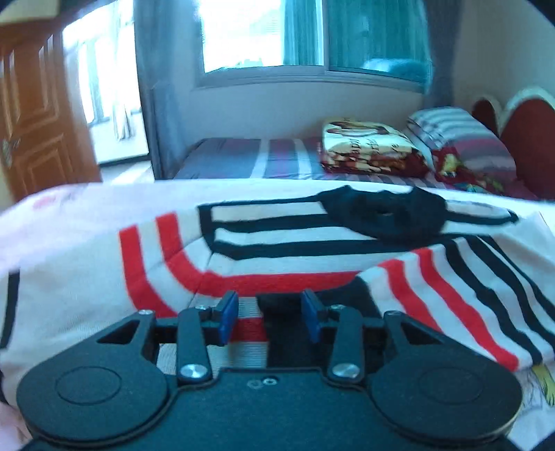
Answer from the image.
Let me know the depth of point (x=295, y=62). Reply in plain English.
Along the camera's viewing axis, point (x=295, y=62) is 4.9 ft out.
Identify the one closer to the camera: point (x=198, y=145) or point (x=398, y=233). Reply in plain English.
In this photo, of point (x=198, y=145) and point (x=398, y=233), the one closer to the camera is point (x=398, y=233).
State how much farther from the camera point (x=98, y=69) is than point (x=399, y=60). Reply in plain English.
Measured from the camera, point (x=98, y=69) sits behind point (x=399, y=60) by 3.5 ft.
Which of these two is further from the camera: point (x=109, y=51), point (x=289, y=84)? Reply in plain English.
Comparing how far point (x=109, y=51) and point (x=289, y=84) are from the camera, the farther is point (x=109, y=51).
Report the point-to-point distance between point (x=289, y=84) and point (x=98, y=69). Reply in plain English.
A straight line from point (x=289, y=84) to point (x=98, y=69) would be 10.4 ft long.
